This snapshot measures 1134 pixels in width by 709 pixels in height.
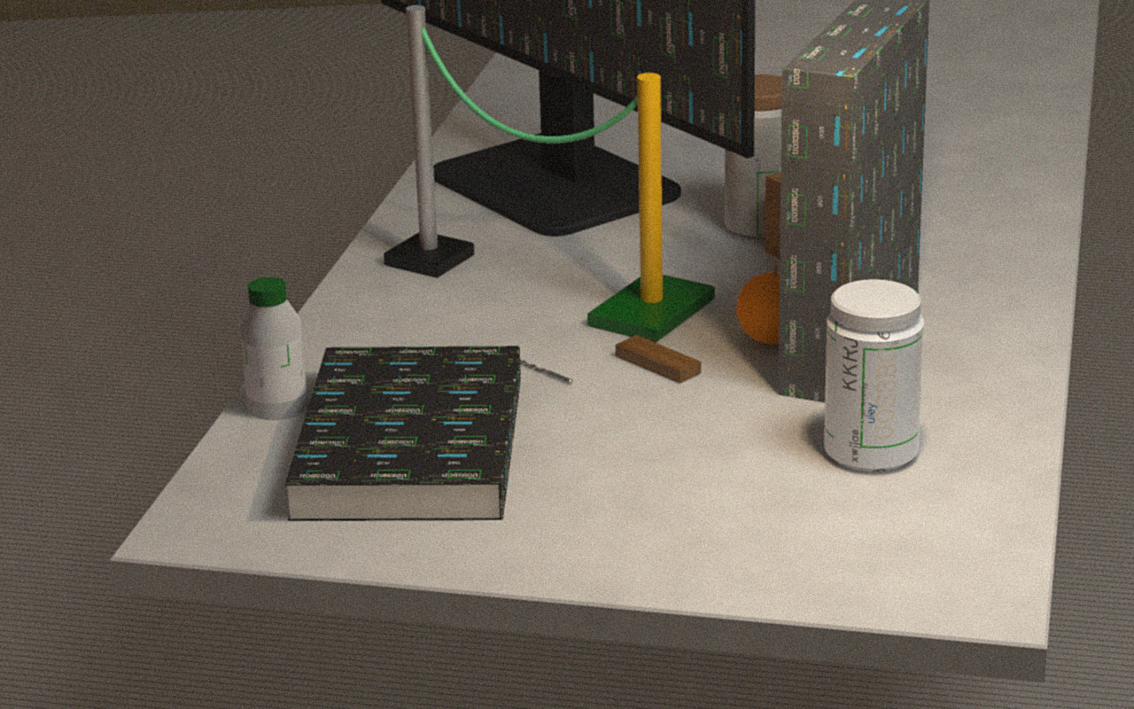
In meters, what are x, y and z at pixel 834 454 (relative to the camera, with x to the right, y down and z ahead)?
(0.204, 0.076, 1.831)

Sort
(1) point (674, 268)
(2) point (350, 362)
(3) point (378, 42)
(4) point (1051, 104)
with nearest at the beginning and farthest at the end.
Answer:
(2) point (350, 362)
(1) point (674, 268)
(4) point (1051, 104)
(3) point (378, 42)

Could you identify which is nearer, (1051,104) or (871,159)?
(871,159)

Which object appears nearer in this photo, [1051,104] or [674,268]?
[674,268]

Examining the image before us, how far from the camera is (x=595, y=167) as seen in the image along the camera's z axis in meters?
2.383

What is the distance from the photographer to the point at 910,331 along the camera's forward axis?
70.14 inches

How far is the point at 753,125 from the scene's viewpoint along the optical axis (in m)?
2.091

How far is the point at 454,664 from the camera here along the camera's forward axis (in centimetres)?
271.2

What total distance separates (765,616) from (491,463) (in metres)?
0.260

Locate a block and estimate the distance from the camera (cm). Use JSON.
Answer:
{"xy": [658, 359], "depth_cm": 198.2}

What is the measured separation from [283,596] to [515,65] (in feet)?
3.634

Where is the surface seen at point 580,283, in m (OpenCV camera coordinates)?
(0.012, -0.064, 2.157)

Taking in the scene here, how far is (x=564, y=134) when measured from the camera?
7.671ft

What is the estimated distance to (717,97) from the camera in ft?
6.921

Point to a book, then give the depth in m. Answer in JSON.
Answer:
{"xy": [407, 435], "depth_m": 1.835}

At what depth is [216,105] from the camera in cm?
440.9

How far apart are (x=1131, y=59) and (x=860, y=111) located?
2.812 metres

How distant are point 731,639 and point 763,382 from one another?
36.1 cm

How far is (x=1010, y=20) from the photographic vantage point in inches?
110.04
